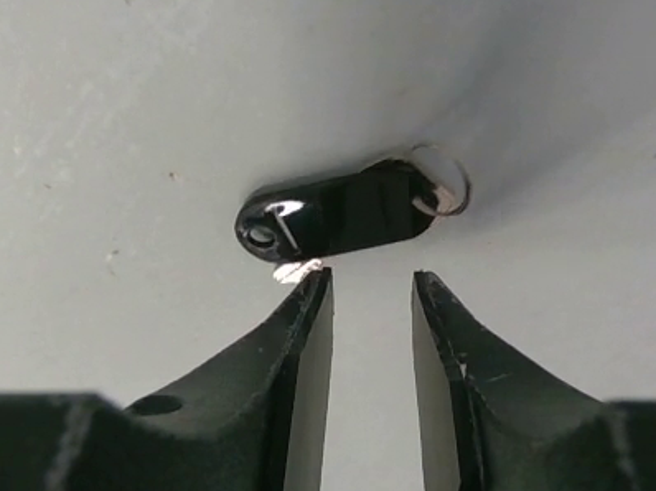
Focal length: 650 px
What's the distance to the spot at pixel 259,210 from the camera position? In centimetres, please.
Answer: 15.1 cm
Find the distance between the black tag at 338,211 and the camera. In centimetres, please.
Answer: 14.9 cm
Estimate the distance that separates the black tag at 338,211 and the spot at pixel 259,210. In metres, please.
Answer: 0.019 m
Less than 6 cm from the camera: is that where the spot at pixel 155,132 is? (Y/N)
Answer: N
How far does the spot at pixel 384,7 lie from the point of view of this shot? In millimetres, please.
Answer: 120 mm
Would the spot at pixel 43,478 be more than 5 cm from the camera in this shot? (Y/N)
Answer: N
